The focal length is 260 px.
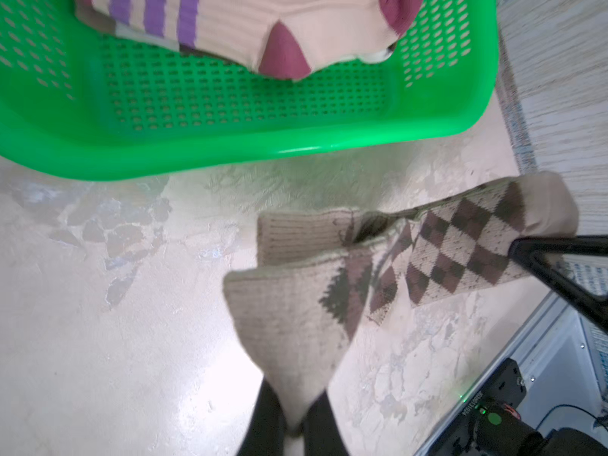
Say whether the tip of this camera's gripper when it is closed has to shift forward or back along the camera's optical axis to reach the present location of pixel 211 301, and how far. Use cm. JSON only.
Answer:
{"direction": "forward", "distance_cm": 14.0}

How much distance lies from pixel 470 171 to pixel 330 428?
385 millimetres

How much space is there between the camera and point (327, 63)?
0.231 m

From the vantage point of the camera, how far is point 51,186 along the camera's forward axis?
19.1 centimetres

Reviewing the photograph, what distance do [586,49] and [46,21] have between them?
56.1cm

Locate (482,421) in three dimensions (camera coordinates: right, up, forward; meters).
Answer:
(0.247, -0.250, 0.357)

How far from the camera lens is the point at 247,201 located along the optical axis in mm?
243

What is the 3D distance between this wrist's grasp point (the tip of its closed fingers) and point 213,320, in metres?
0.168

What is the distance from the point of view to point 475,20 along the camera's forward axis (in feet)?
0.738

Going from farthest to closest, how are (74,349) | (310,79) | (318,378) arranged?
(310,79)
(74,349)
(318,378)

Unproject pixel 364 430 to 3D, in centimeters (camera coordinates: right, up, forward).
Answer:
(7.2, -22.5, 30.8)

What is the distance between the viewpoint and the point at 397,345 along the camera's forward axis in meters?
0.320

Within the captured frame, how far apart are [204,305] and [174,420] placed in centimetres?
9.8

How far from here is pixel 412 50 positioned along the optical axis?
0.894 ft

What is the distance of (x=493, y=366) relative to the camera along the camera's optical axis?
38.8cm

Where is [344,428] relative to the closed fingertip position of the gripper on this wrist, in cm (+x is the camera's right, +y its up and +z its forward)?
(4.6, -16.7, 20.1)

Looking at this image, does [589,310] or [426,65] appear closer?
[589,310]

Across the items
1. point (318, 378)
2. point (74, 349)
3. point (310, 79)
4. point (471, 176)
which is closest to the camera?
point (318, 378)

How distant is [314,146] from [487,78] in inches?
7.28

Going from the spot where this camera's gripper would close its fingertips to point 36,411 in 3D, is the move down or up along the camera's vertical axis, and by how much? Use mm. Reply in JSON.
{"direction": "down", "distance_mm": 82}

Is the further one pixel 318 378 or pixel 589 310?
pixel 589 310

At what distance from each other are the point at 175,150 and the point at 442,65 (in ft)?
0.865

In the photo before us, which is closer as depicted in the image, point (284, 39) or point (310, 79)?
point (284, 39)

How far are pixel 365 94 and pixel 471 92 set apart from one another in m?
0.102

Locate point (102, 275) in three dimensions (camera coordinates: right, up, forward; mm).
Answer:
(-162, -36, 206)

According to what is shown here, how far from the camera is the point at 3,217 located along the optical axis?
0.600ft

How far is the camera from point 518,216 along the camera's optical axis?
193 mm
